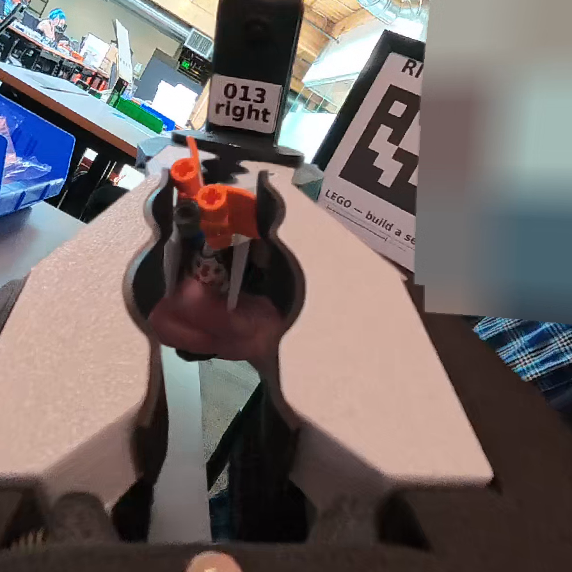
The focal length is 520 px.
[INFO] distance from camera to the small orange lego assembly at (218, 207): 14.1 cm
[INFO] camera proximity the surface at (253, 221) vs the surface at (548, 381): the surface at (253, 221)
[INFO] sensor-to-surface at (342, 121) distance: 77.0 cm
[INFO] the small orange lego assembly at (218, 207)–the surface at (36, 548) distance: 10.1 cm
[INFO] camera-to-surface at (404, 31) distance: 476.9 cm
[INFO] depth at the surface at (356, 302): 9.2 cm
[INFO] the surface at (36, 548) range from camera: 5.2 cm
